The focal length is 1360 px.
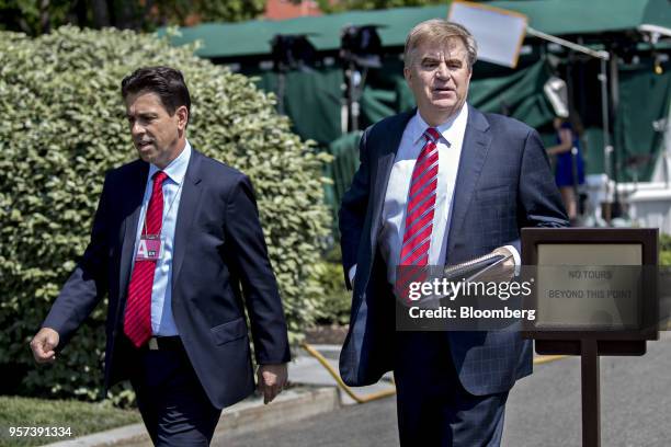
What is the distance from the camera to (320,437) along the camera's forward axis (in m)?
8.69

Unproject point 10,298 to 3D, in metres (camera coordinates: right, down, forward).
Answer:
(-2.17, 0.50, 9.06)

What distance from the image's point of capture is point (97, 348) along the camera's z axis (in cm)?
900

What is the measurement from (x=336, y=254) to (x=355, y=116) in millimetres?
3744

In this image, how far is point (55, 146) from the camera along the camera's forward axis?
894 centimetres

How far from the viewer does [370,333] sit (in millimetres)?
4750

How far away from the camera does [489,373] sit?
4.68 m

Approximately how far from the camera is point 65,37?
11.0 meters

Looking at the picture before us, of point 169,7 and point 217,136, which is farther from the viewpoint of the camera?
point 169,7

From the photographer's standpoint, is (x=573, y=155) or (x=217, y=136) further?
(x=573, y=155)

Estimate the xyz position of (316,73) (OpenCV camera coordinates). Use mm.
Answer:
(-288, -2247, 20359)

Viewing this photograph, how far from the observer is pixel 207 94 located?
373 inches

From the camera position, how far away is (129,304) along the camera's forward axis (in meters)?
5.03

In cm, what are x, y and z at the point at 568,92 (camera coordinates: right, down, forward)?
(344, -193, 2002)

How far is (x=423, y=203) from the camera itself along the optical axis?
15.5 feet

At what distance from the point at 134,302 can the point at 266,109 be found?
4.82m

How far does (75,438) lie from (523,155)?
3958 mm

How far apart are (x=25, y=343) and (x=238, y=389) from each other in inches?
175

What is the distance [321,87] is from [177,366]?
15.6 metres

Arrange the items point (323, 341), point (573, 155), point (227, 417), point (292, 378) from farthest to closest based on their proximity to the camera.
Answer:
point (573, 155) > point (323, 341) > point (292, 378) > point (227, 417)

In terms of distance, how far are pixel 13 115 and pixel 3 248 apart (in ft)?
3.01

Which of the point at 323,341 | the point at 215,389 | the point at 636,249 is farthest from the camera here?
the point at 323,341

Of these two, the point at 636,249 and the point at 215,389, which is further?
the point at 215,389
